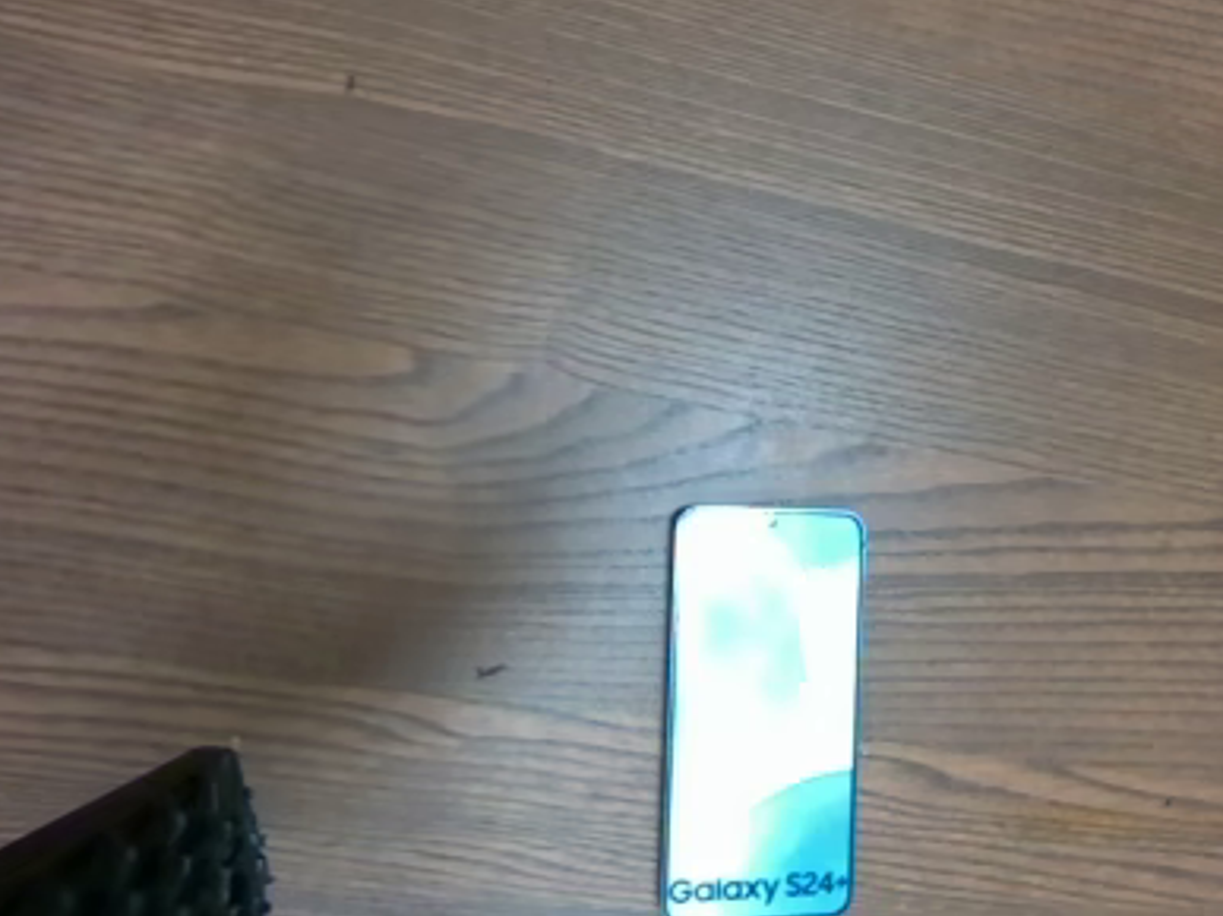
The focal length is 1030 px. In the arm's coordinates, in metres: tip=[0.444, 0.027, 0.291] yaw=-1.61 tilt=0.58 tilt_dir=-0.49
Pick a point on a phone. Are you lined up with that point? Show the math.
Phone: at (766, 563)
Where the gripper would land: (525, 581)
Gap right in the picture: about 0.089 m
Gap up in the picture: about 0.006 m
Picture right, in the arm's axes = (cos(yaw), sin(yaw)) = (cos(-1.61), sin(-1.61)) = (-0.039, -0.999)
Picture up, in the arm's axes = (-sin(yaw), cos(yaw)) = (0.999, -0.039)
Move = gap right * picture right + gap up * picture up = 0.089 * (-0.039, -0.999) + 0.006 * (0.999, -0.039) = (0.003, -0.089) m
Target = tip + move = (0.444, 0.027) + (0.003, -0.089) = (0.447, -0.062) m
Length of the move = sqrt(0.003^2 + (-0.089)^2) = 0.089 m
Lined up (within 0.02 m)? 0.089 >= 0.02, so no
